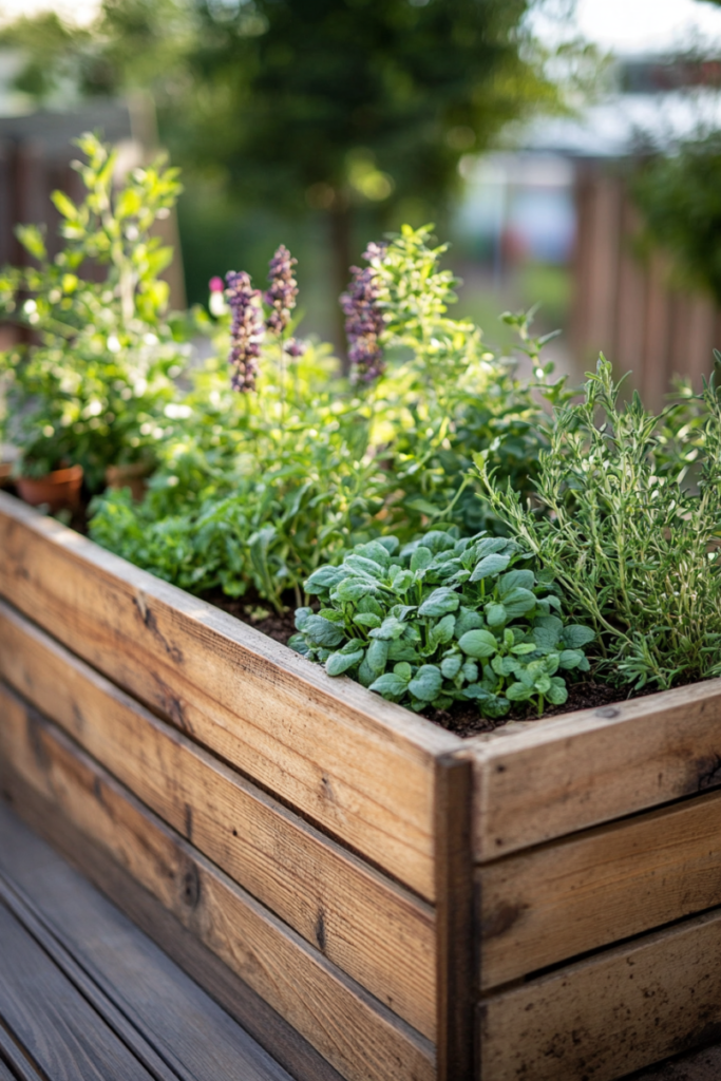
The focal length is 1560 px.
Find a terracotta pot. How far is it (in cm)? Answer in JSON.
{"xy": [52, 489], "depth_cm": 296.0}
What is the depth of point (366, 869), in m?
1.964
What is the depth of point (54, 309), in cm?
301.2
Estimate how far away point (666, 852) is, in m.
1.982
